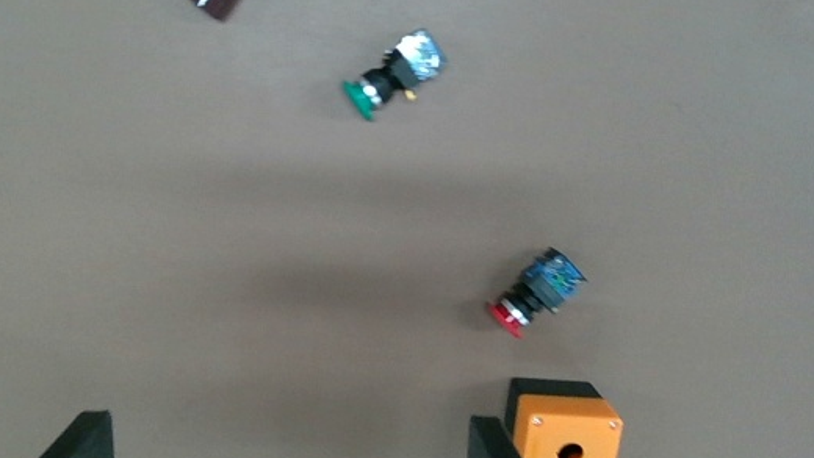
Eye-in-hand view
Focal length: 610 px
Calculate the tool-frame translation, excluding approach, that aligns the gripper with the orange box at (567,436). right: 0.205 m, down: 0.167 m
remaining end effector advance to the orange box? 0.315 m
